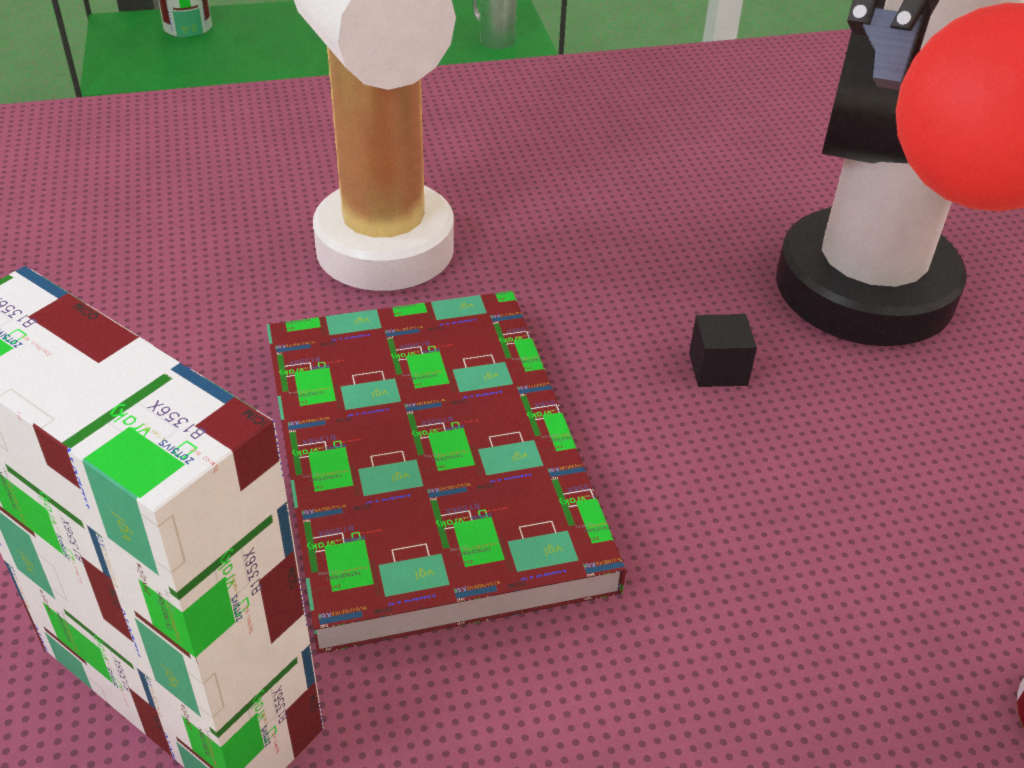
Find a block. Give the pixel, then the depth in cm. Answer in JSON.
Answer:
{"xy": [722, 350], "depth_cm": 74.4}

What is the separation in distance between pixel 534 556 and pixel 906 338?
333 millimetres

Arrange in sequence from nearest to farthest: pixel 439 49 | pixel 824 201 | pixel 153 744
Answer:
pixel 153 744 < pixel 439 49 < pixel 824 201

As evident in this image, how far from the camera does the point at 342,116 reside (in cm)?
76.2

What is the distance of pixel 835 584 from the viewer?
2.131ft

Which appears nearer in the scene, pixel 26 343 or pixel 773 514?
pixel 26 343

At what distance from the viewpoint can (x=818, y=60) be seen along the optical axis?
1.108 m

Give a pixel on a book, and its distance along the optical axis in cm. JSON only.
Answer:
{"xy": [433, 472], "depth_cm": 67.3}

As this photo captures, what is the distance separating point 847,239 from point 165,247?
0.496m

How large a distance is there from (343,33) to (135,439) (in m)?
0.358

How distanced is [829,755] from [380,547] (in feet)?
0.843

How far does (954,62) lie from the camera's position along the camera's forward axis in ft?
1.168

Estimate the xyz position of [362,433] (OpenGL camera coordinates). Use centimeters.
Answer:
(-9.1, -3.0, -69.5)

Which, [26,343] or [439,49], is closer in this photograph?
[26,343]

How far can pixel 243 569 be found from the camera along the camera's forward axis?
1.480ft

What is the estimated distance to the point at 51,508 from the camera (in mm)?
460

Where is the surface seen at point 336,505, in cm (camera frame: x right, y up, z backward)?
(-10.0, -6.9, -65.2)

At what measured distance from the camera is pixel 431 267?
0.830 meters

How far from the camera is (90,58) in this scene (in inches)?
80.22
